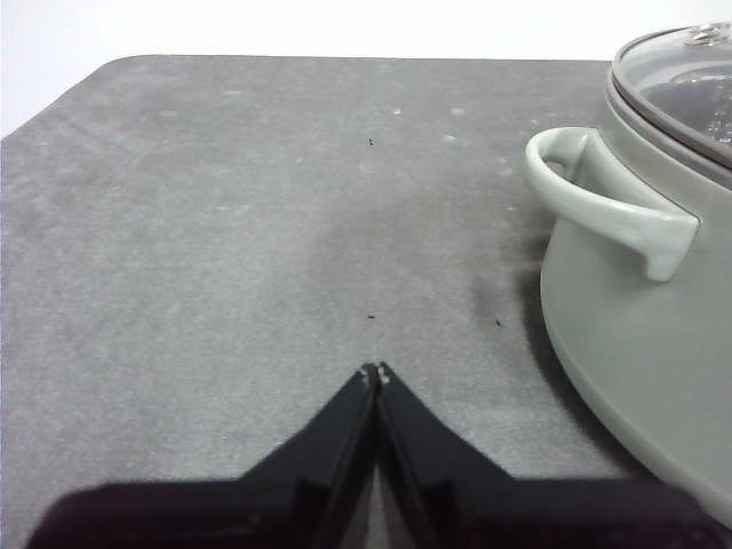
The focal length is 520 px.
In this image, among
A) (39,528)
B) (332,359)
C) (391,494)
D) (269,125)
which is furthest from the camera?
(269,125)

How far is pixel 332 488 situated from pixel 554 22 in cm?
78.2

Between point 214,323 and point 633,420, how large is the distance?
21.6 centimetres

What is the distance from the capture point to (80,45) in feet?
2.334

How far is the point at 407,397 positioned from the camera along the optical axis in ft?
0.358

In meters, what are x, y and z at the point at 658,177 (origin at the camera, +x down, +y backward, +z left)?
(-0.033, -0.175, -0.095)

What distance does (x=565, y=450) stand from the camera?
0.779 ft

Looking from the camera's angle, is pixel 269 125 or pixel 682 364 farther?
pixel 269 125

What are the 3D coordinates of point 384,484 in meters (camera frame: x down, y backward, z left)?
(0.044, -0.110, -0.002)

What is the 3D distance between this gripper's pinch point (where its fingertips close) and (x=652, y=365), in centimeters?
11.7

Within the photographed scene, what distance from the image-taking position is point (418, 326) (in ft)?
0.980

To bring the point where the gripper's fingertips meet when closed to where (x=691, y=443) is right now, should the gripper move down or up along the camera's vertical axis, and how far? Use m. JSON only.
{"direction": "down", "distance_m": 0.032}

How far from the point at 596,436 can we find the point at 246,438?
0.531 ft

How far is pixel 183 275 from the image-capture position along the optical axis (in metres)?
0.331

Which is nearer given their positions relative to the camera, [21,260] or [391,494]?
[391,494]

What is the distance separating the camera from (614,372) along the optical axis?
20.9 centimetres

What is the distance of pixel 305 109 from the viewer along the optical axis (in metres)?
0.563

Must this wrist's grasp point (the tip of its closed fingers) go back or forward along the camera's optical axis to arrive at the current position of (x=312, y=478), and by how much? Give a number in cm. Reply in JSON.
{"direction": "back", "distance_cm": 5.5}

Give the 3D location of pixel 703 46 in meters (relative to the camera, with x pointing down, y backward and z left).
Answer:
(-0.115, -0.260, -0.165)

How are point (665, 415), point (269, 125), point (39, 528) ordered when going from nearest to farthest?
point (39, 528), point (665, 415), point (269, 125)

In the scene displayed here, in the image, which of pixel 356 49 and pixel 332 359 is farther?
pixel 356 49

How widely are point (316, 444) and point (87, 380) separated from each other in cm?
22.0

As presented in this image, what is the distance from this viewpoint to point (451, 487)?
58mm

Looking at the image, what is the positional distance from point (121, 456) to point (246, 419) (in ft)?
0.179

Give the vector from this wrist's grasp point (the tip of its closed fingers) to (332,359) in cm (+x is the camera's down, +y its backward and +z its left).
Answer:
(1.8, -14.5, 2.3)

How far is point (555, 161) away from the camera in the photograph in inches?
8.51

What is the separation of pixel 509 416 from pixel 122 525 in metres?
0.223
